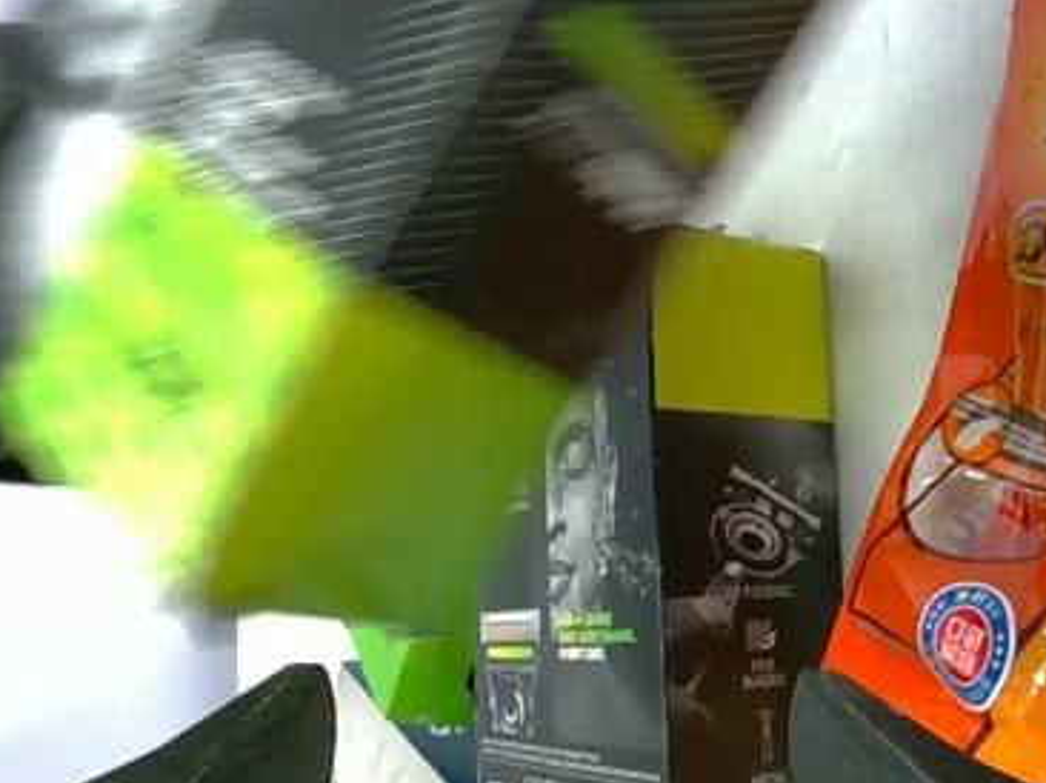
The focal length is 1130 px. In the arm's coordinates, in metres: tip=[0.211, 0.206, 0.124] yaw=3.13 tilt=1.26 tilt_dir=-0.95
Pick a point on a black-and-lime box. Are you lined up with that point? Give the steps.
Black-and-lime box: pixel (661, 601)
Where the gripper would land, going straight down: (1031, 644)
Error right in the image ≈ -0.074 m
Error up in the image ≈ 0.004 m
Image right, in the arm's axes = (cos(yaw), sin(yaw)) = (cos(3.13), sin(3.13)) = (-1.000, 0.012)
Image up, in the arm's axes = (-sin(yaw), cos(yaw)) = (-0.012, -1.000)
Move = error right * image right + error up * image up = -0.074 * (-1.000, 0.012) + 0.004 * (-0.012, -1.000) = (0.074, -0.005) m
Goal = tip + move = (0.211, 0.206) + (0.074, -0.005) = (0.285, 0.201) m
Length of the move = sqrt(0.074^2 + (-0.005)^2) = 0.074 m
Lined up (within 0.02 m)? 0.074 >= 0.02, so no
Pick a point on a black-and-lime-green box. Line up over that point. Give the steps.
Black-and-lime-green box: pixel (392, 107)
Where the gripper would land, going straight down: (1031, 644)
Error right in the image ≈ 0.012 m (measured parallel to the ground, though from here the point appears left of the landing spot)
Error up in the image ≈ 0.066 m
Image right, in the arm's axes = (cos(yaw), sin(yaw)) = (cos(3.13), sin(3.13)) = (-1.000, 0.012)
Image up, in the arm's axes = (-sin(yaw), cos(yaw)) = (-0.012, -1.000)
Move = error right * image right + error up * image up = 0.012 * (-1.000, 0.012) + 0.066 * (-0.012, -1.000) = (-0.013, -0.066) m
Goal = tip + move = (0.211, 0.206) + (-0.013, -0.066) = (0.198, 0.140) m
Length of the move = sqrt((-0.013)^2 + (-0.066)^2) = 0.067 m
Already lined up (within 0.02 m)? 0.067 >= 0.02, so no
